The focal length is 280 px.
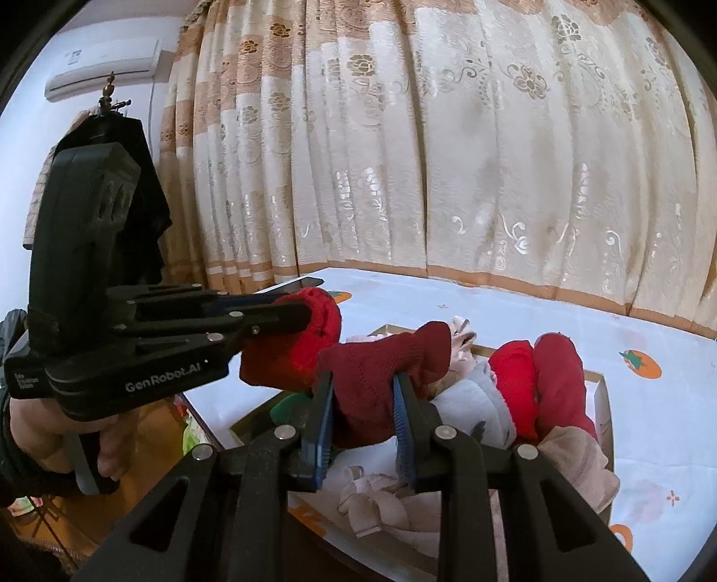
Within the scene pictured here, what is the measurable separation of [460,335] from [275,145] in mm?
806

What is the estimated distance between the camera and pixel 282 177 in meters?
0.777

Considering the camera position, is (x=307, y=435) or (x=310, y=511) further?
(x=310, y=511)

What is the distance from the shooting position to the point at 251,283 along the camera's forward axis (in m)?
1.045

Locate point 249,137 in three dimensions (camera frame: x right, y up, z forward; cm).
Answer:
(-39.8, 60.6, 78.1)

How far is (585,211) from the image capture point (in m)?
0.376

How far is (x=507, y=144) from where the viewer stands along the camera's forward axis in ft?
1.370

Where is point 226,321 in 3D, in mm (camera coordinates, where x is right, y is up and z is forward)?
(-65, -6, 120)

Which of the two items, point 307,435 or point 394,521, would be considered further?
point 394,521

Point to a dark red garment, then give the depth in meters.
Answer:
(381, 372), 0.107 meters

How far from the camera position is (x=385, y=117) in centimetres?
53.4

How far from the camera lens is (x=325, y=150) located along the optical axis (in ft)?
2.175

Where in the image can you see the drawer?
[598,403]

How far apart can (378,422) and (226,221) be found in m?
1.201

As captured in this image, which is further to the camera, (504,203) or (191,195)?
(191,195)

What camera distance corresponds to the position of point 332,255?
839mm

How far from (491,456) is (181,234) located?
1.694m

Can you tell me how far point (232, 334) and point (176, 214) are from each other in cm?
159.6

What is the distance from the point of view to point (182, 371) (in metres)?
0.087
